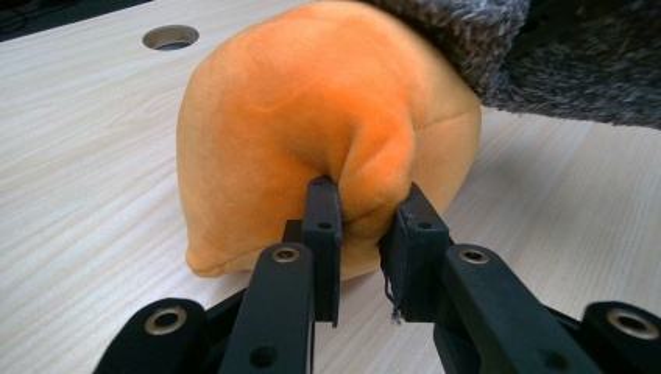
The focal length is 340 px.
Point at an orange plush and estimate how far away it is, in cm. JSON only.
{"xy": [312, 100], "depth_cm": 8.5}
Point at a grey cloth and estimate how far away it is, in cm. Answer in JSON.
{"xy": [546, 53], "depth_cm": 12.5}
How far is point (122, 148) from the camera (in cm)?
21.6
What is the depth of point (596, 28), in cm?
11.5
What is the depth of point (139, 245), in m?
0.17
